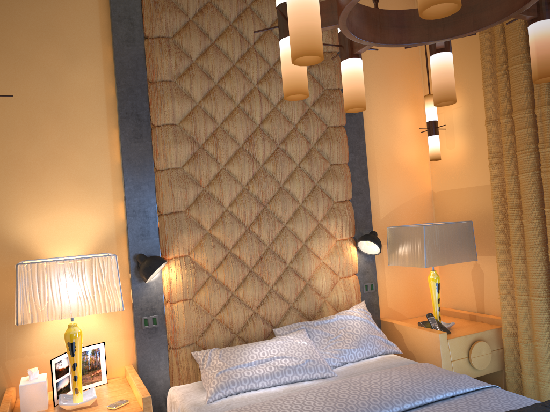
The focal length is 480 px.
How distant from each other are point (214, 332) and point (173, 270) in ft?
1.66

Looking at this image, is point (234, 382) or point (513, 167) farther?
point (513, 167)

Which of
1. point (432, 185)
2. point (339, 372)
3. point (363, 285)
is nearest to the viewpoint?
point (339, 372)

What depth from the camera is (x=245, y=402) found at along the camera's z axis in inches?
106

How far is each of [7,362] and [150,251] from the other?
1028mm

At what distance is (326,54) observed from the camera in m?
3.69

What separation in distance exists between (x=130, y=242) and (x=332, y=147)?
1644 mm

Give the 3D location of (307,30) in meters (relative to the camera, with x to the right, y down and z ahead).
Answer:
(0.08, -0.48, 1.23)

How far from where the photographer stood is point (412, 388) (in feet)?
8.22

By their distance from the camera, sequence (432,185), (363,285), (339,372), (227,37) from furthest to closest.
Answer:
(432,185), (363,285), (227,37), (339,372)

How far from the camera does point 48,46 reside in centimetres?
295

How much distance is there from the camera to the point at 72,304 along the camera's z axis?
2399 mm

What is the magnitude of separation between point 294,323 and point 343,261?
0.61m

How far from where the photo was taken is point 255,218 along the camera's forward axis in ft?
11.2

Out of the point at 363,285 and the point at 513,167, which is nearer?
the point at 513,167

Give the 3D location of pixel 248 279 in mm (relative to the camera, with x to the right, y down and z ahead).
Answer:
(-182, 447, 3332)

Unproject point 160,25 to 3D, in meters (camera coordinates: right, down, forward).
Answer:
(-0.76, -1.26, 3.15)

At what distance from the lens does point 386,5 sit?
160 inches

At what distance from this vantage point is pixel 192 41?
3.23 m

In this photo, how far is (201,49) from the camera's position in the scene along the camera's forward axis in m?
3.27

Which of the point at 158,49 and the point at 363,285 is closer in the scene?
the point at 158,49

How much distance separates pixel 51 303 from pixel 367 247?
231cm

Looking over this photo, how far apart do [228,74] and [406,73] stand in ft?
5.51
